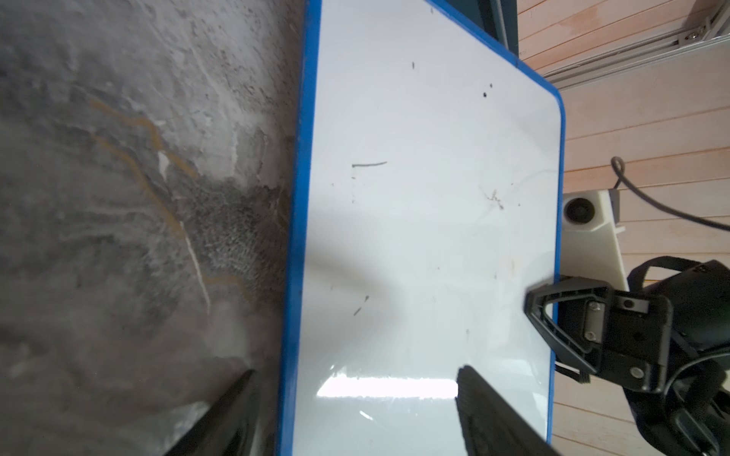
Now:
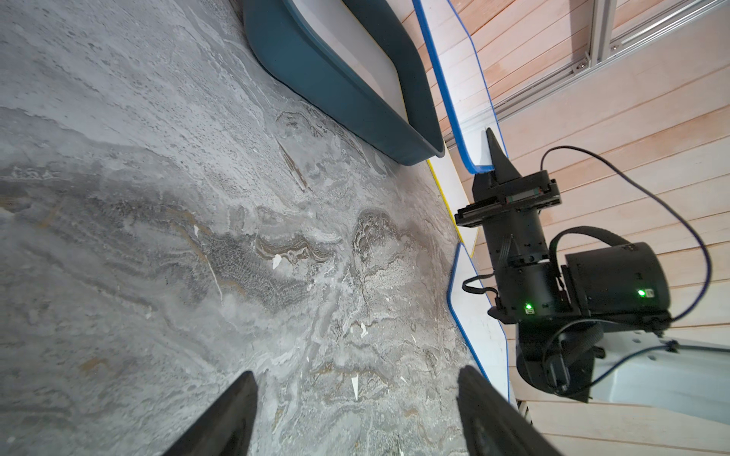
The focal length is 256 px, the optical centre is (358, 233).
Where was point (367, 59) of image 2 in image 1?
out of view
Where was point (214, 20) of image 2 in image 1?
out of view
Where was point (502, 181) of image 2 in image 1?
moved
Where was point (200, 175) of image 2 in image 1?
[180, 41]
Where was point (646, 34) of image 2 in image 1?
out of view
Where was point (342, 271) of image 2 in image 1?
hidden
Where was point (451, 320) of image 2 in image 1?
hidden
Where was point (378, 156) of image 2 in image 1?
hidden
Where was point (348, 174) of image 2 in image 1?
hidden
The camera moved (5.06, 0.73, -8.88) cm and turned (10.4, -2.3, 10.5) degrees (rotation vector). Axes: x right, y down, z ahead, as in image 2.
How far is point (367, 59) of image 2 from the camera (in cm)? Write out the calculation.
In image 1: out of view, so can't triangulate
Estimated depth ≈ 42.4 cm
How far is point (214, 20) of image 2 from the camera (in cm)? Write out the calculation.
In image 1: out of view, so can't triangulate
Estimated depth ≈ 23.0 cm
